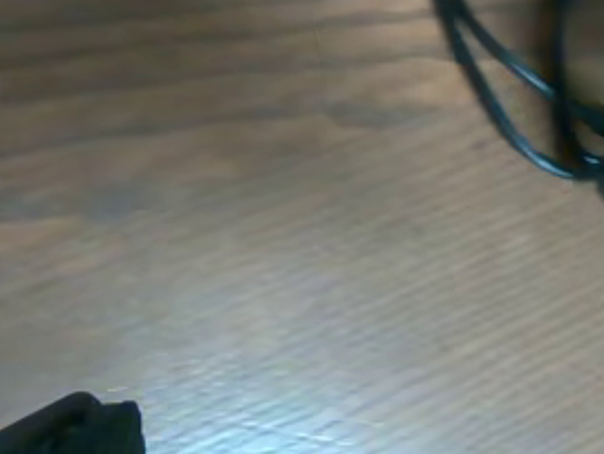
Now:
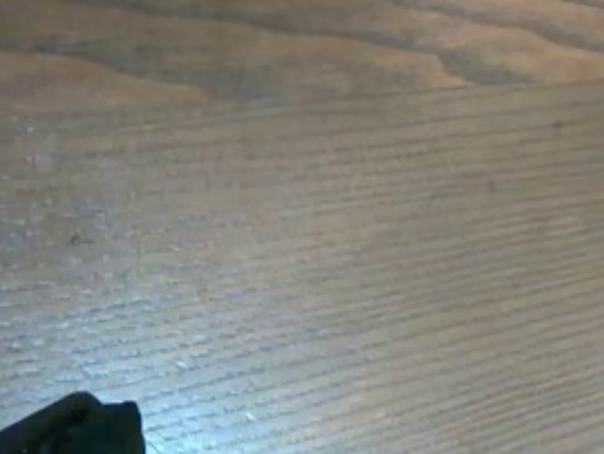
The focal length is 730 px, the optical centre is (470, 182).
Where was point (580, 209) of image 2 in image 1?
[530, 225]
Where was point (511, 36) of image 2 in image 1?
[404, 70]
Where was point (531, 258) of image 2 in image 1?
[485, 291]
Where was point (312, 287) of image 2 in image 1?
[242, 384]
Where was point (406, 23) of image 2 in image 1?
[282, 89]
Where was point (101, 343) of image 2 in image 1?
out of view
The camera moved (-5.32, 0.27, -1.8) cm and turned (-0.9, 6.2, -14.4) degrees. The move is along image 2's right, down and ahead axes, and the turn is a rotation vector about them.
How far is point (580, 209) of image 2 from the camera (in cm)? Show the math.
Match in image 1: (530, 225)
Lens distortion: small
Without the rotation = (530, 225) rotated by (0.9, -6.2, 14.4) degrees = (441, 217)
Shift in x = 441 - 580 = -139 px
Pixels from centre = 441 - 470 = -29 px
Depth = (focal length * move right - pixels from centre * move ahead) / shift = (730 * (-5.32) - (-29) * (-1.8)) / (-139) = (-3883.6 - 52.2) / (-139) = -3935.8 / (-139) = 28.3 cm
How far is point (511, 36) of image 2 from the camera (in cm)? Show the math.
Match in image 1: (404, 70)
Lens distortion: small
Without the rotation = (404, 70) rotated by (0.9, -6.2, 14.4) degrees = (356, 34)
Shift in x = 356 - 511 = -155 px
Pixels from centre = 356 - 470 = -114 px
Depth = (focal length * move right - pixels from centre * move ahead) / shift = (730 * (-5.32) - (-114) * (-1.8)) / (-155) = (-3883.6 - 205.2) / (-155) = -4088.8 / (-155) = 26.4 cm
